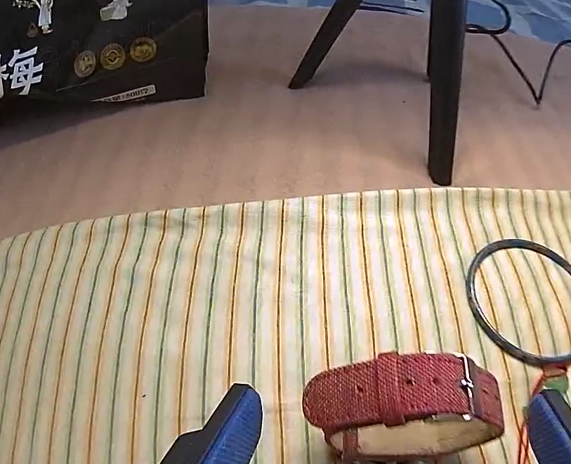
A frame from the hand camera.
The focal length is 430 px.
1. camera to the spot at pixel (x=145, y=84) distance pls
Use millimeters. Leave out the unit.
263
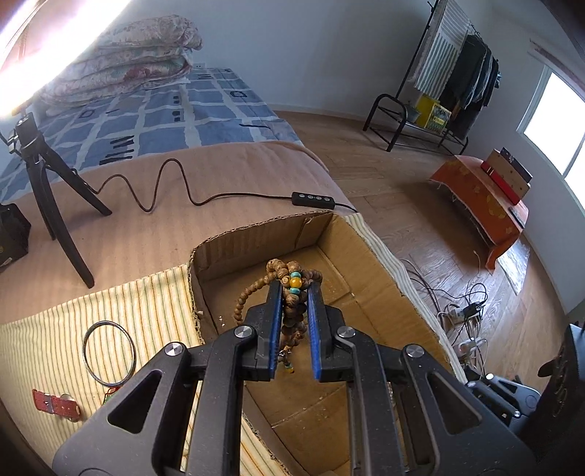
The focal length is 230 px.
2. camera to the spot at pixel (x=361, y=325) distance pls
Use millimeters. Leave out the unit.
232
